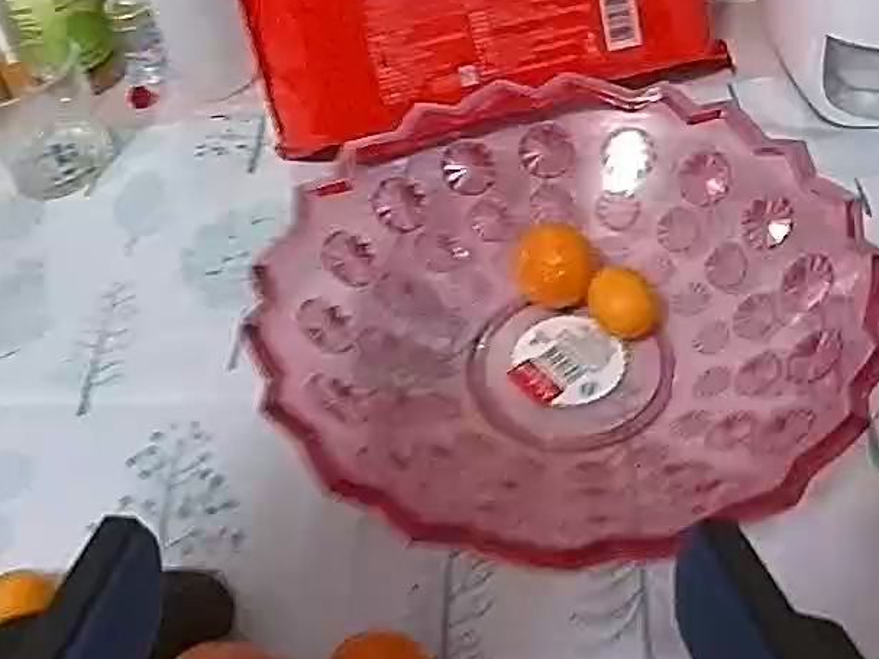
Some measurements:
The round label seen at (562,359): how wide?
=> Best guess: 5.1 centimetres.
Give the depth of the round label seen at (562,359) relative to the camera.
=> 41.2 centimetres, roughly.
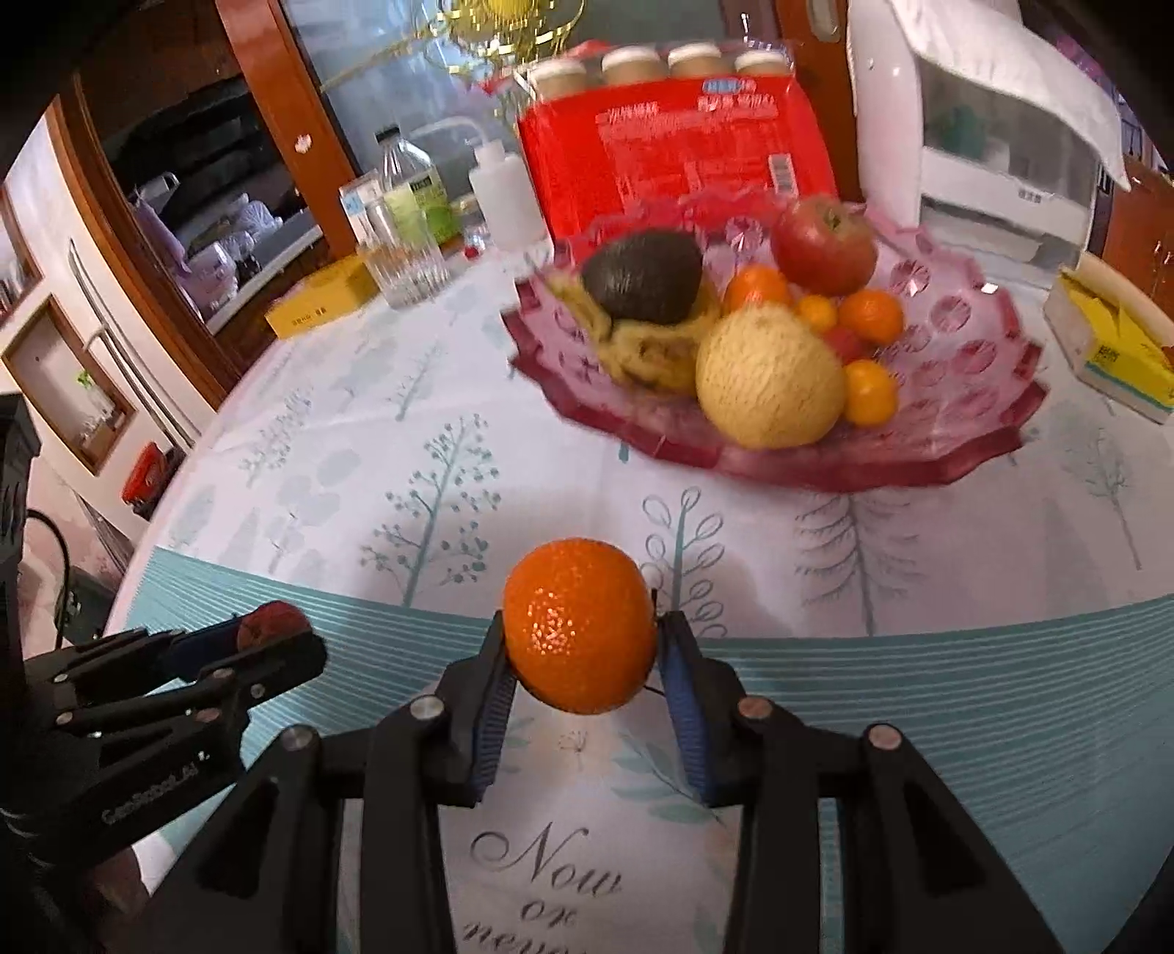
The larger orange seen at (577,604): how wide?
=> Best guess: 3.5 centimetres.
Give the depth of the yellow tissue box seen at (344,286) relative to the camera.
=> 43.8 centimetres, roughly.
